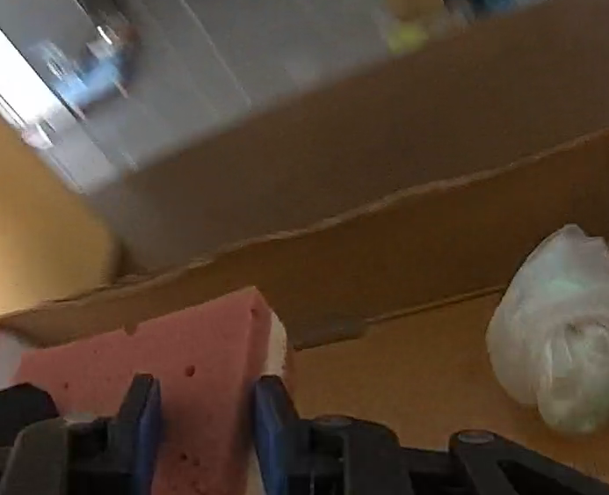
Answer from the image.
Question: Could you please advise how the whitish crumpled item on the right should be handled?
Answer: Pick it up with a gentle grip, as it looks soft and thin and could tear or be crushed.

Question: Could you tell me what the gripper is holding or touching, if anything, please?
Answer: Its fingers are around a pink and cream sponge-like block.

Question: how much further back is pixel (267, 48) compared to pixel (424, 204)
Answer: Pixel (267, 48) is 215.7 cm farther back.

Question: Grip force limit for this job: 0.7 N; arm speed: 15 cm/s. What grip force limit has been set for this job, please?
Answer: 0.7 N

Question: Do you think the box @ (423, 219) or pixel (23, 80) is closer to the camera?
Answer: The box @ (423, 219), by the look of it.

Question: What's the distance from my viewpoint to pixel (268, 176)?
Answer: The depth is 42.7 cm.

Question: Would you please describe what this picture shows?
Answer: A dark gripper is at a pink and cream sponge-like block in a cardboard box, with a whitish crumpled bundle to the right and a blurry grey floor beyond.

